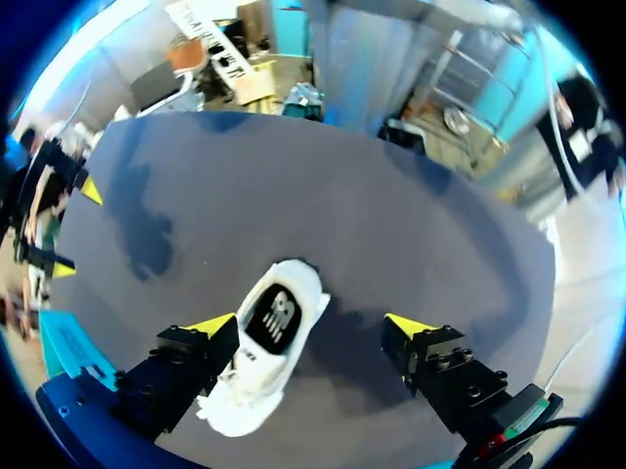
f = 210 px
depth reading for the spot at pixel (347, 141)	348 millimeters.
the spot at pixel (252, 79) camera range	1448 millimeters.
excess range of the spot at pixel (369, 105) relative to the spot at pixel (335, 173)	223 millimeters.
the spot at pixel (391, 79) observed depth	450 millimeters.
